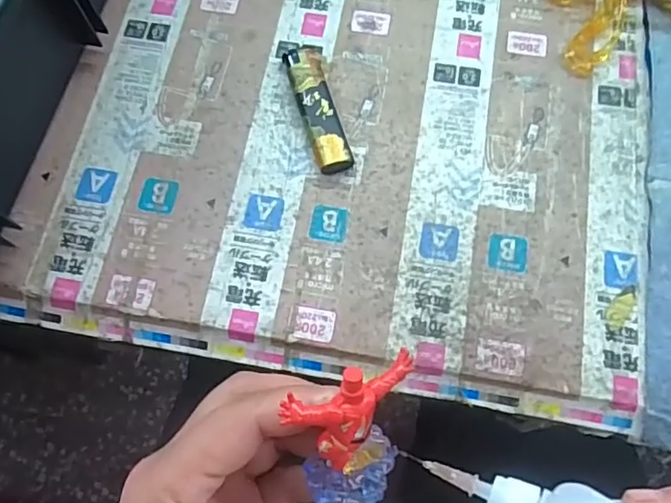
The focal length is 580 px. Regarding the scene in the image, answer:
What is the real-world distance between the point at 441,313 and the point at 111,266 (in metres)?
0.17

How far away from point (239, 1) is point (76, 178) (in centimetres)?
14.9

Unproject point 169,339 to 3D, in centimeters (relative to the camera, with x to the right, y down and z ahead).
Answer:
(-8.7, 4.6, 30.4)

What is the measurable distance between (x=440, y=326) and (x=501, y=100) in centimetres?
14.0

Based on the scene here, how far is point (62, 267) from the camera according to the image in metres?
0.31

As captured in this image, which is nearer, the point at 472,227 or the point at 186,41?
the point at 472,227

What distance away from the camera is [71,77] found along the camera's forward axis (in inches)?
13.44

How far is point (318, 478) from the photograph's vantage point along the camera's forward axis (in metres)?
0.22

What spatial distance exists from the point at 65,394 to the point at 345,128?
2.778ft

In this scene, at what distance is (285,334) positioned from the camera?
0.971 feet

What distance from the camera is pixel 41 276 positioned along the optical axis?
30.6 centimetres

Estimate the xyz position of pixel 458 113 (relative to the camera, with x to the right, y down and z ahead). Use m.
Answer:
(0.071, -0.080, 0.335)

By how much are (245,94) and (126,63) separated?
7.6 cm

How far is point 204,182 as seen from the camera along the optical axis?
32.3cm

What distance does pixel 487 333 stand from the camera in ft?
0.97

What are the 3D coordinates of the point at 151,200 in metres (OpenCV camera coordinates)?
(-0.102, -0.028, 0.320)

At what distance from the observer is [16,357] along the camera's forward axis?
0.98 metres

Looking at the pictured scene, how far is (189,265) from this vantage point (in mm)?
307

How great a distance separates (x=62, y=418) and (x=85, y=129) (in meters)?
0.79

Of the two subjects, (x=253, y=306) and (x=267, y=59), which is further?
(x=267, y=59)

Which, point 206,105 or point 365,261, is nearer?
point 365,261
